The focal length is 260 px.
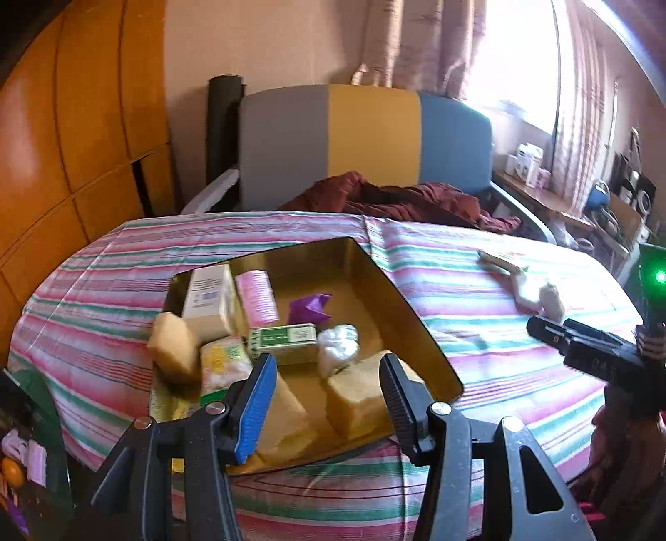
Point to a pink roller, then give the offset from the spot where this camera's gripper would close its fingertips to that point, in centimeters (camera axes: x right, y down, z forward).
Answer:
(256, 298), offset (-8.0, -2.7, 15.4)

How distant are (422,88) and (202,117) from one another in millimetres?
1104

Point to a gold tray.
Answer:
[412,329]

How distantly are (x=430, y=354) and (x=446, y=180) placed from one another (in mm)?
965

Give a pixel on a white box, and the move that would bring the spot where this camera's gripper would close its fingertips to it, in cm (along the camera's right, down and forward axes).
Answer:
[206,302], offset (-14.0, -2.2, 14.5)

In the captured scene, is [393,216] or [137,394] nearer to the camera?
[137,394]

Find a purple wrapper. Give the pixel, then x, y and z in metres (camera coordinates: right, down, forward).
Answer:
(310, 308), at (-0.018, 0.020, 0.287)

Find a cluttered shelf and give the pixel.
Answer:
(599, 197)

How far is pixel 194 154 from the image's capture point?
44.39 inches

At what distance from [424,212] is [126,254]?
75.1 cm

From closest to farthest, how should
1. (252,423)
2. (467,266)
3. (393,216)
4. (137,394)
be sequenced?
(252,423), (137,394), (467,266), (393,216)

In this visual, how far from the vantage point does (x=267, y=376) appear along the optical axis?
104 mm

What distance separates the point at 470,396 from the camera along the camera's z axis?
0.761ft

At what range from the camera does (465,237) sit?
1.658 feet

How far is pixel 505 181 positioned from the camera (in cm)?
102.8

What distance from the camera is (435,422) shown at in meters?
0.071

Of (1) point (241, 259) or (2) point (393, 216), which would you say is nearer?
(1) point (241, 259)

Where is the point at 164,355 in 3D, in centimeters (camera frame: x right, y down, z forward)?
(-15.9, 6.3, 21.0)

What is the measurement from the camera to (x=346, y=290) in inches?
14.43

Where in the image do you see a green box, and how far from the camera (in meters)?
(283,339), 0.259 meters

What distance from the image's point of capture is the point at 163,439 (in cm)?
6.0

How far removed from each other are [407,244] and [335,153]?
25.45 inches

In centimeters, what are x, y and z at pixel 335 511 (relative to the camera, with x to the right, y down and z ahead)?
(0.7, 18.7, 15.7)
